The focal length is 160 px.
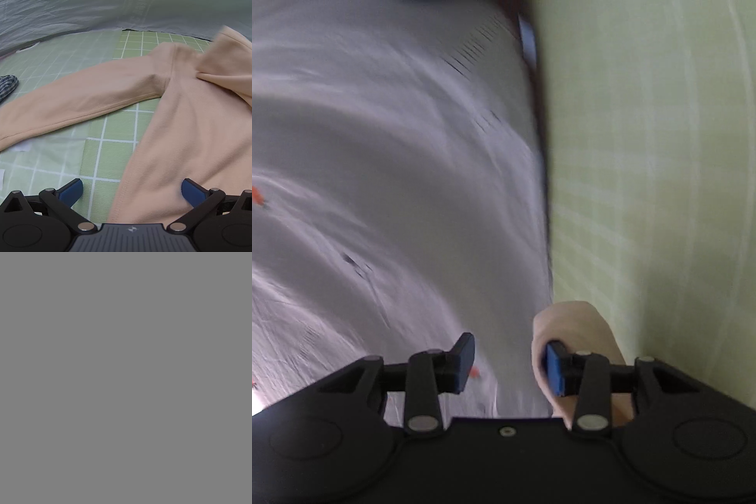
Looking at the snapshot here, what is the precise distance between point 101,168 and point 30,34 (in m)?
0.498

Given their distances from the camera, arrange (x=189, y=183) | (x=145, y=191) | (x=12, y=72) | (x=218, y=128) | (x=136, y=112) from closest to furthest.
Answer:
(x=189, y=183), (x=145, y=191), (x=218, y=128), (x=136, y=112), (x=12, y=72)

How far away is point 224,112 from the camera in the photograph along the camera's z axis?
0.588 feet

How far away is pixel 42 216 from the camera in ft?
0.189

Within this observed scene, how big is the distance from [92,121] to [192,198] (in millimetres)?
143

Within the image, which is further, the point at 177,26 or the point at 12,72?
the point at 177,26

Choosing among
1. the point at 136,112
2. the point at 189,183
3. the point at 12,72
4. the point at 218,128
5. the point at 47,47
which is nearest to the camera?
the point at 189,183

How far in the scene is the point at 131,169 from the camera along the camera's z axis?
0.144 m

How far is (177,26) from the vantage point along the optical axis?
37.7cm

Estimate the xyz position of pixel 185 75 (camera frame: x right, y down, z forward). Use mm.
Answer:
(93, -83, 226)

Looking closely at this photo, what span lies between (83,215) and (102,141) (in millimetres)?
84

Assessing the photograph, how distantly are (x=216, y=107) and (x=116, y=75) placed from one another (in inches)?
6.15

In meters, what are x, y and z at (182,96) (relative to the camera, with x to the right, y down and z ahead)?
(0.073, -0.039, 0.192)

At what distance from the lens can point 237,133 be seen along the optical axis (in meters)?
0.160

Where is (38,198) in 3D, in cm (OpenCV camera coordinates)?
(-5.6, 4.4, 8.0)

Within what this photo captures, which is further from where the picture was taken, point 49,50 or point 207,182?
point 49,50

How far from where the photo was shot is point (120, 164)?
15.9 centimetres

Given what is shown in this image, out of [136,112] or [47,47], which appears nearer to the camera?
[136,112]

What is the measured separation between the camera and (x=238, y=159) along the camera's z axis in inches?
5.72

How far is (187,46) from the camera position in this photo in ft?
0.815

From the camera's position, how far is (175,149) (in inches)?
5.91

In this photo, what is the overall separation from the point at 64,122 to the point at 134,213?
135mm

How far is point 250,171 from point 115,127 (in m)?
0.177
